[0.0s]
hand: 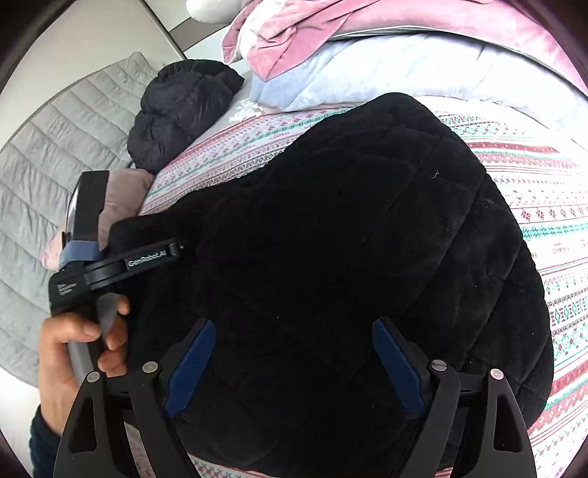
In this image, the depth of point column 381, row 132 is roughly 18.7 cm.
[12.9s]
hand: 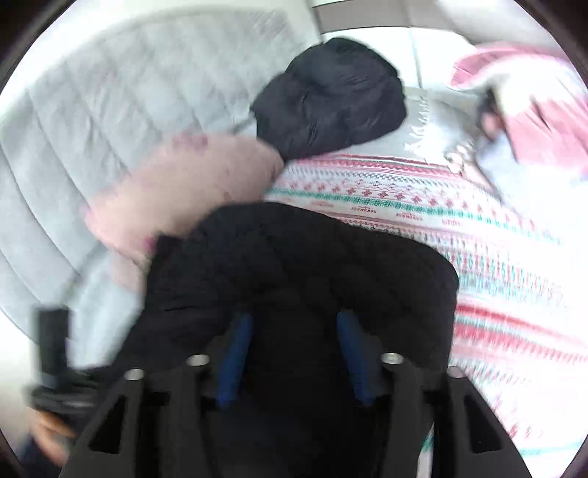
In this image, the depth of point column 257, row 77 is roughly 76.8 cm.
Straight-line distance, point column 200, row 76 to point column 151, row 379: 87.9 cm.
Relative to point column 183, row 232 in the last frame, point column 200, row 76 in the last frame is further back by 29.5 cm.
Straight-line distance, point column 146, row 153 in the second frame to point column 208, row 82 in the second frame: 36.5 cm.
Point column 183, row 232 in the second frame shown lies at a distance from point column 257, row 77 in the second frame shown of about 89.4 cm.
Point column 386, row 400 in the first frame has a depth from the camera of 10.9 cm.
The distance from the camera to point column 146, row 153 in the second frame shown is 49.7 cm.
